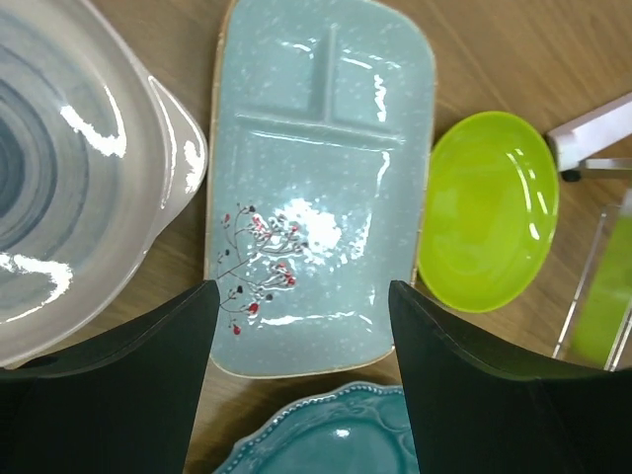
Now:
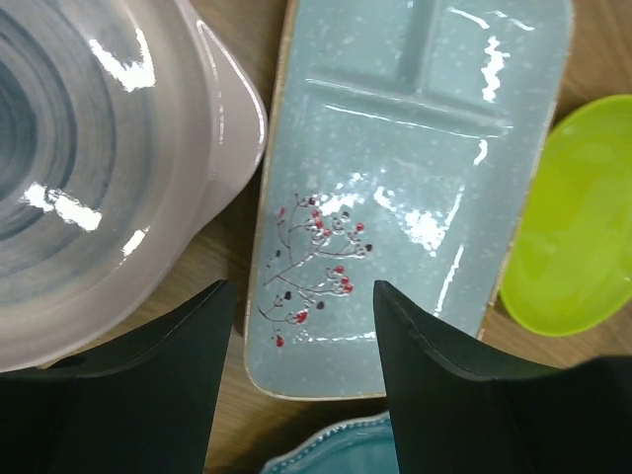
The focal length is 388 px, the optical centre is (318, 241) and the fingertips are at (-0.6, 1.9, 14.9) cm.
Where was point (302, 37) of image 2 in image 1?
[229, 83]
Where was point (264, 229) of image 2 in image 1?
[212, 230]
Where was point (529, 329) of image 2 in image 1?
[454, 307]
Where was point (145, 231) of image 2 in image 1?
[114, 242]
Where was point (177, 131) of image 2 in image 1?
[137, 160]
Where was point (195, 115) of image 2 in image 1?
[150, 146]
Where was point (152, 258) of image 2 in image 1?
[121, 263]
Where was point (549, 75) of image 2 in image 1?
[425, 99]
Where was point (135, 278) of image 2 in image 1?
[107, 281]
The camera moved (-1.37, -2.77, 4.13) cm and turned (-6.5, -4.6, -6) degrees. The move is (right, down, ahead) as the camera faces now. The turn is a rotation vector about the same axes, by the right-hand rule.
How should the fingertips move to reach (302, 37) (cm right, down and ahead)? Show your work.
Same point in image 1: (229, 83)
Lens distortion: small
With the camera's turn undone = (229, 83) rotated by (6.5, 4.6, 6) degrees = (277, 24)
Disparity in x = 277 - 302 = -25 px
Pixels from centre = 277 - 318 = -41 px
Depth = (focal length · move right - pixels from centre · move ahead) / disparity = (388 · (-1.37) - (-41) · 4.13) / (-25) = (-531.56 - (-169.33)) / (-25) = -362.23 / (-25) = 14.5 cm
Right of the camera = (x - centre x) · depth / focal length = (302 - 318) · 14.5 / 388 = -0.6 cm
Down from the camera = (y - centre y) · depth / focal length = (37 - 241) · 14.5 / 388 = -7.6 cm
From the fingertips = (right, down, depth) - fingertips = (-0.6, -7.6, 14.5) - (-0.6, 1.9, 14.9) = (0.0, -9.5, -0.4) cm
Between the fingers? no
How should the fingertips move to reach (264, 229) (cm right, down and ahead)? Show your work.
Same point in image 1: (212, 230)
Lens distortion: small
With the camera's turn undone = (212, 230) rotated by (6.5, 4.6, 6) degrees = (248, 177)
Disparity in y = 177 - 229 = -52 px
Pixels from centre = 177 - 241 = -64 px
Depth = (focal length · move down - pixels from centre · move ahead) / disparity = (388 · (-2.77) - (-64) · 4.13) / (-52) = (-1074.76 - (-264.32)) / (-52) = -810.44 / (-52) = 15.6 cm
Right of the camera = (x - centre x) · depth / focal length = (264 - 318) · 15.6 / 388 = -2.2 cm
Down from the camera = (y - centre y) · depth / focal length = (229 - 241) · 15.6 / 388 = -0.5 cm
From the fingertips = (right, down, depth) - fingertips = (-2.2, -0.5, 15.6) - (-0.6, 1.9, 14.9) = (-1.6, -2.4, 0.7) cm
Between the fingers? no
